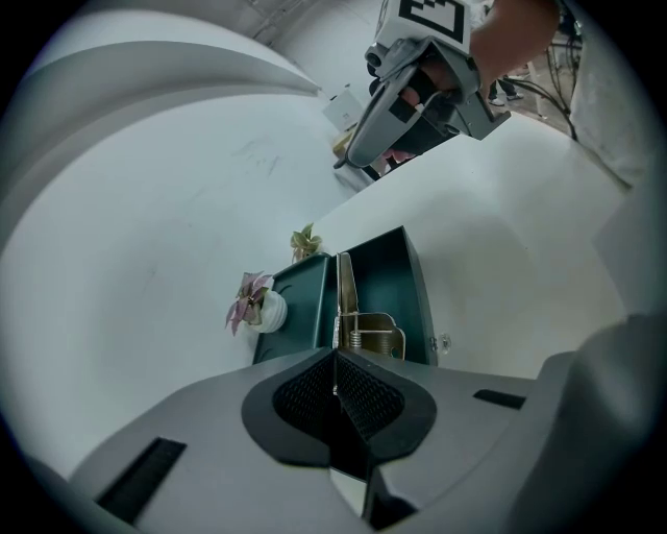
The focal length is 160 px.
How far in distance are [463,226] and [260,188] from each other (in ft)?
1.448

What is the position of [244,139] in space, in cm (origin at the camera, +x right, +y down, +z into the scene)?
(-27.9, -41.3, 37.7)

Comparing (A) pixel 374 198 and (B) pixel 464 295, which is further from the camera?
(A) pixel 374 198

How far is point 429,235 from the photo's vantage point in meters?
0.198

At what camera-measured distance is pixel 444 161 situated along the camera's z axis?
22.9cm

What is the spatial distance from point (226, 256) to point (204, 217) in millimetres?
88

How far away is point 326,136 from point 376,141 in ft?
4.532

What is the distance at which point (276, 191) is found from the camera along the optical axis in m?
0.412

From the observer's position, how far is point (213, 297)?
212 millimetres

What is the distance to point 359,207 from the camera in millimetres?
350

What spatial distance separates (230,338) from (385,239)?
0.266 metres

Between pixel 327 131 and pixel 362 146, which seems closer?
pixel 362 146

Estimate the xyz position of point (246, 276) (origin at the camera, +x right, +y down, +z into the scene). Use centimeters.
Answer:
(-12.5, 1.2, 21.3)

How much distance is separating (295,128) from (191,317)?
0.982 metres

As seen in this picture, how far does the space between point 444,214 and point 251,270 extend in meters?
0.338

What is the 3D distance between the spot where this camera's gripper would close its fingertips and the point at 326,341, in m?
0.069

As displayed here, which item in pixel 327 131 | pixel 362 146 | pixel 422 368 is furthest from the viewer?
pixel 327 131

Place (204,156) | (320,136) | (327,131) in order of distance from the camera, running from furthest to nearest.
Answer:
1. (327,131)
2. (320,136)
3. (204,156)

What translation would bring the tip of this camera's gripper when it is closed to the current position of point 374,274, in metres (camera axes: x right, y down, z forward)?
(0.054, -0.045, 0.113)

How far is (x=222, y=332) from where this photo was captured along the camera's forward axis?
0.672 ft

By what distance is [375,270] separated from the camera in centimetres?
22.0

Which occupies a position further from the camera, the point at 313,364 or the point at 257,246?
the point at 257,246

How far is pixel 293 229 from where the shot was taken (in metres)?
0.407

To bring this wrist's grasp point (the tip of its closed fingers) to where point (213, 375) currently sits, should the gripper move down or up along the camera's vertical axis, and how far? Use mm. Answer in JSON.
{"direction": "down", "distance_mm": 101}

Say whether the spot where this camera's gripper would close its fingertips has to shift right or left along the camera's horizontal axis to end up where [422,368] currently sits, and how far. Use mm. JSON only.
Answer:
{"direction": "right", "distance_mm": 36}

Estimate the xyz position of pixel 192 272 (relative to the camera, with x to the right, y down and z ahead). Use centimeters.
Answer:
(-21.9, 0.6, 19.9)

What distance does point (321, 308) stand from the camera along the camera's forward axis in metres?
0.185
